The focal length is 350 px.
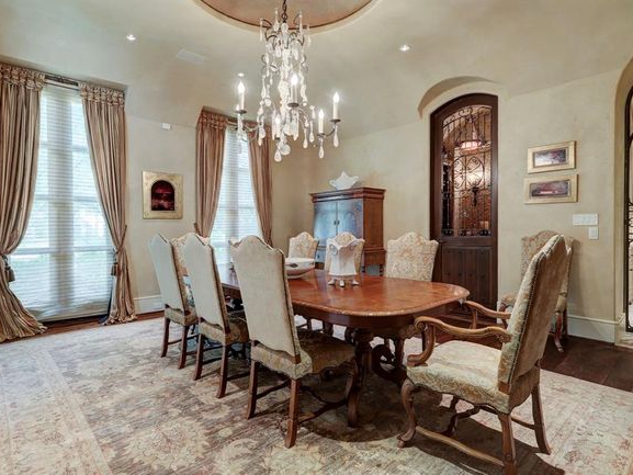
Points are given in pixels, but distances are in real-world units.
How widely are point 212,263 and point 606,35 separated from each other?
161 inches

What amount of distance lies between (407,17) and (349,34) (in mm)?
665

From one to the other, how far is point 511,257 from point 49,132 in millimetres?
5767

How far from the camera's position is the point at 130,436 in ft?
6.47

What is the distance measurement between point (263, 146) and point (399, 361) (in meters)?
4.62

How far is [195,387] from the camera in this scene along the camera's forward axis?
2.58 m

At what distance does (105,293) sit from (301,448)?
3.91 meters

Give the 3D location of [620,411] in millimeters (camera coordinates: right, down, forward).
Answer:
(1895, 1089, 2272)

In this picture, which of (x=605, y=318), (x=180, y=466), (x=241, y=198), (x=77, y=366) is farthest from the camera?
(x=241, y=198)

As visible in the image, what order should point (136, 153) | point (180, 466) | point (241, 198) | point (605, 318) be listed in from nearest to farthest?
1. point (180, 466)
2. point (605, 318)
3. point (136, 153)
4. point (241, 198)

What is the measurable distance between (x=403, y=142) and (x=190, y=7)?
329 centimetres

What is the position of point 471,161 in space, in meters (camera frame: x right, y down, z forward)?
(2.04, -1.00, 4.76)

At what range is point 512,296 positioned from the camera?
365 centimetres

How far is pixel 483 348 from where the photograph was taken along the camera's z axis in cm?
205

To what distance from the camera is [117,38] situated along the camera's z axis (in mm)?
3816

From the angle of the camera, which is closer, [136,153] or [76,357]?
[76,357]

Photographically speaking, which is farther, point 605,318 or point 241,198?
point 241,198

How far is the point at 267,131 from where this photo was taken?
629cm

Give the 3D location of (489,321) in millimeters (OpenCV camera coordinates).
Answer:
(2176, 1063, 4530)

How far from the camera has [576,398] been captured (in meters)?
2.44

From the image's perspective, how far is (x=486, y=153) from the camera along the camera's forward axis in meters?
4.61

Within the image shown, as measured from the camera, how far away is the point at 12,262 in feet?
13.0

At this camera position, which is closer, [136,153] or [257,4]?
[257,4]
